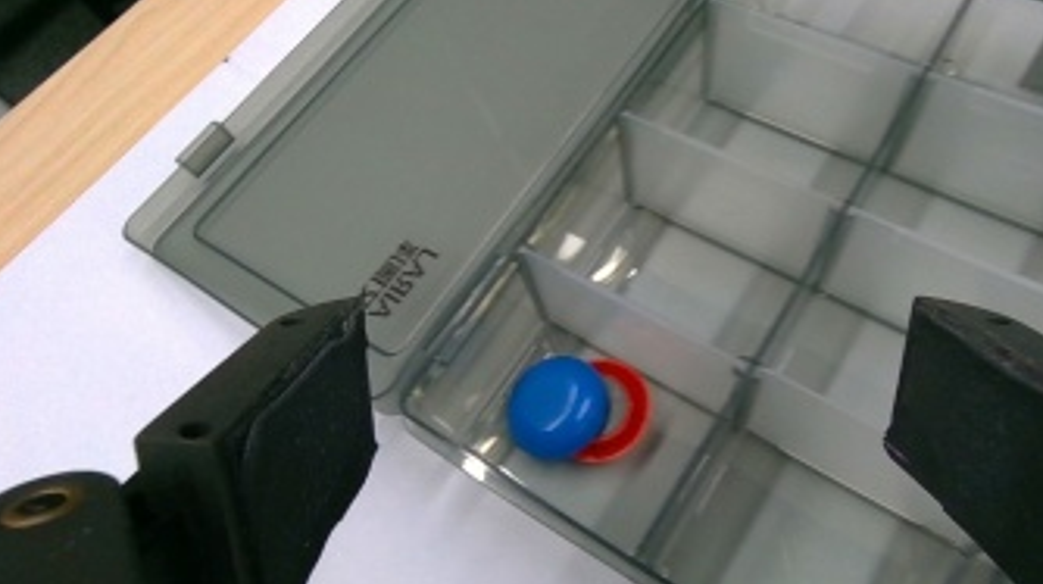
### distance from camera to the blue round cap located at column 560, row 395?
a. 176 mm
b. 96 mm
a

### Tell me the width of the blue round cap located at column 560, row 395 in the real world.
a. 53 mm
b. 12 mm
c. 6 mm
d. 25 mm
d

